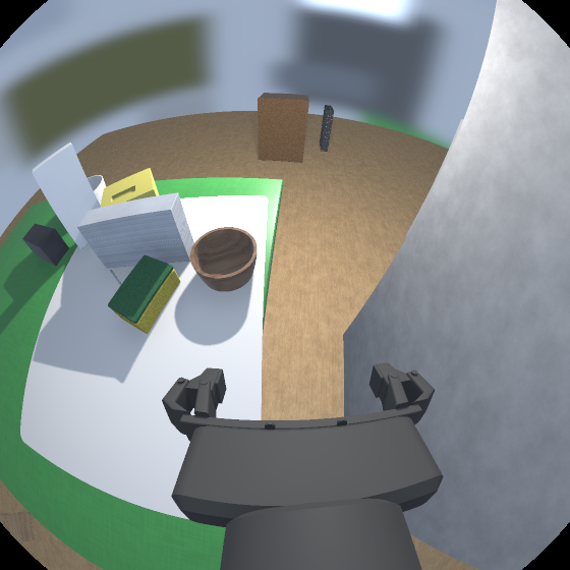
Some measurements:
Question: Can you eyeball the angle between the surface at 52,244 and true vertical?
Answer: 0°

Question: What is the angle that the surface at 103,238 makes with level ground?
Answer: 90°

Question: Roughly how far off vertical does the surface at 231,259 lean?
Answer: 90°

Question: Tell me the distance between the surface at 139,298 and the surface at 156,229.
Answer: 3.6 inches

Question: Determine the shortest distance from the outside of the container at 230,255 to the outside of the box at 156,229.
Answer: 0.7 inches

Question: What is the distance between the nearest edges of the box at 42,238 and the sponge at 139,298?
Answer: 10.1 inches

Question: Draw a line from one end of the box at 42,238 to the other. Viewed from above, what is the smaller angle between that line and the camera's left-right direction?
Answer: 15°

